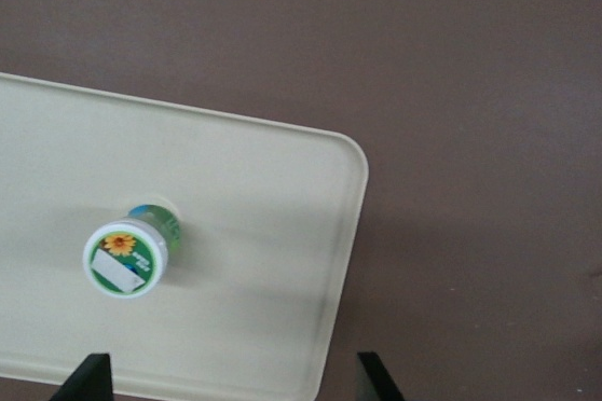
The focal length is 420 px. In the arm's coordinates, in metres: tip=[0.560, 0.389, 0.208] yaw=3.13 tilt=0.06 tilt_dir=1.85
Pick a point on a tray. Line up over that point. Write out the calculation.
Tray: pixel (268, 308)
Going straight down, the gripper lands at: (247, 227)
Gap right in the picture: about 0.017 m
Gap up in the picture: about -0.078 m
Picture right, in the arm's axes = (cos(yaw), sin(yaw)) = (cos(3.13), sin(3.13)) = (-1.000, 0.012)
Picture up, in the arm's axes = (-sin(yaw), cos(yaw)) = (-0.012, -1.000)
Move = gap right * picture right + gap up * picture up = 0.017 * (-1.000, 0.012) + (-0.078) * (-0.012, -1.000) = (-0.016, 0.078) m
Target = tip + move = (0.560, 0.389) + (-0.016, 0.078) = (0.544, 0.467) m
Distance to move = sqrt((-0.016)^2 + 0.078^2) = 0.080 m
Already lined up (within 0.02 m)? 0.080 >= 0.02, so no
